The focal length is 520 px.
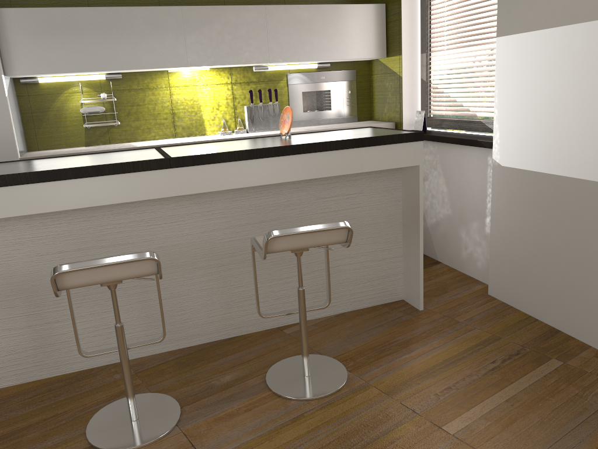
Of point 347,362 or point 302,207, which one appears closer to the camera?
point 347,362

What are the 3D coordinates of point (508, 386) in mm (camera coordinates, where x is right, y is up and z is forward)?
(995, -768, 2455)

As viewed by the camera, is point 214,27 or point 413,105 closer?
point 214,27

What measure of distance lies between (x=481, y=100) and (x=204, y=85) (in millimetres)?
2198

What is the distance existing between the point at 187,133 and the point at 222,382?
2.38m

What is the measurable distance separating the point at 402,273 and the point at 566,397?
4.30ft

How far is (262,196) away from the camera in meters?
3.00

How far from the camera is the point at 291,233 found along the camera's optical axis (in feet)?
7.16

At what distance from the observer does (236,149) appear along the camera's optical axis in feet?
9.06

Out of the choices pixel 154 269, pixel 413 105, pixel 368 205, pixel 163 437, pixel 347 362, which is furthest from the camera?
pixel 413 105

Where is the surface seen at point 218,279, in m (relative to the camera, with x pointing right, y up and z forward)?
(-0.47, -0.32, 3.02)

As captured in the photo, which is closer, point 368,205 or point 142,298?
point 142,298

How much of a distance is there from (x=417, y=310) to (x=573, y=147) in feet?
4.35

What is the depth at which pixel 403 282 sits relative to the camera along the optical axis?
3.47 m

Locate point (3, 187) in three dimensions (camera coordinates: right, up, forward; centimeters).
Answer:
(-134, 17, 235)

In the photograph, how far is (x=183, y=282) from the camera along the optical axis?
295cm

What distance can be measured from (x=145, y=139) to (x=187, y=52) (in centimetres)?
80

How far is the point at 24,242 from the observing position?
262 centimetres

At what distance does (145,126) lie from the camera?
13.9ft

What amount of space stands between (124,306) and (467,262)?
243 centimetres

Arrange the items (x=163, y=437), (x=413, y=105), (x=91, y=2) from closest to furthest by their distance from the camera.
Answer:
(x=163, y=437), (x=91, y=2), (x=413, y=105)

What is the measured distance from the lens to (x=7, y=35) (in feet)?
11.4

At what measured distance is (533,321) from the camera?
308cm
